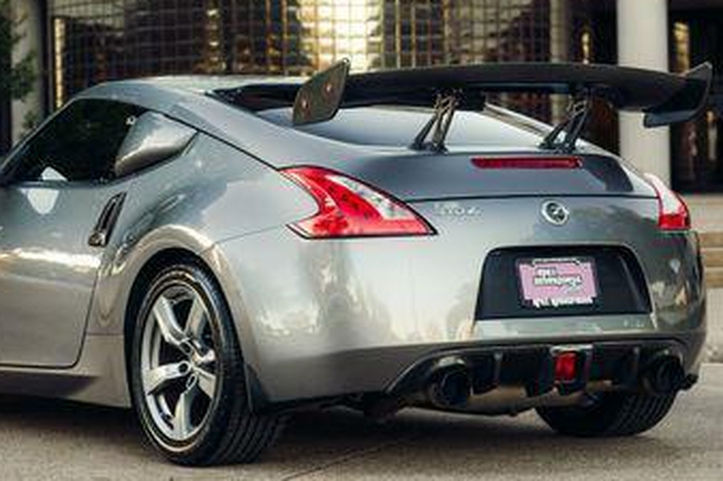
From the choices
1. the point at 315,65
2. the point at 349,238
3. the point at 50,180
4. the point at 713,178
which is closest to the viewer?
the point at 349,238

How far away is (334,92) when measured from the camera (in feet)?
22.8

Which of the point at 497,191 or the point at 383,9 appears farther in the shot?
the point at 383,9

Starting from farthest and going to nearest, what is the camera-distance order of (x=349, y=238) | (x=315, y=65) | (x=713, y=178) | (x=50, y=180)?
(x=713, y=178) > (x=315, y=65) > (x=50, y=180) > (x=349, y=238)

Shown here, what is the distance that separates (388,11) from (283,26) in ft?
4.77

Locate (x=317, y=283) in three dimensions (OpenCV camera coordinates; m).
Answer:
(-0.15, 0.15, 6.96)

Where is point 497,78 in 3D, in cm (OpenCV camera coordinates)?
(48, -58, 721)

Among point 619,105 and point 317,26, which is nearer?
point 619,105

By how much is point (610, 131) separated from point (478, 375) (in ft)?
90.2

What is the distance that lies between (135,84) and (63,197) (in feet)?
1.85

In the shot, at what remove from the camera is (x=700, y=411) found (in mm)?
9071

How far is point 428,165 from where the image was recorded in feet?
23.5

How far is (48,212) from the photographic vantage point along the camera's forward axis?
8.17 m

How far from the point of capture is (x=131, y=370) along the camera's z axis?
7596 millimetres

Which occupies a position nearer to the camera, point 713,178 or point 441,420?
point 441,420

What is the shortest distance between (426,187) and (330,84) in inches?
19.5

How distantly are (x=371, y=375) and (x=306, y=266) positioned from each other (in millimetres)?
434

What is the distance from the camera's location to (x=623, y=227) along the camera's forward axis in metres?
7.41

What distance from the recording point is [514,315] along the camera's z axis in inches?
279

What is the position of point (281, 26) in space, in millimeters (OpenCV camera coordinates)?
(-1087, -2902, 27412)

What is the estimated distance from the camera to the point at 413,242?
6.99 meters

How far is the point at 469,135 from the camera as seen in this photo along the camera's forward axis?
773 centimetres

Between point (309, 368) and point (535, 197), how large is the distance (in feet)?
3.42
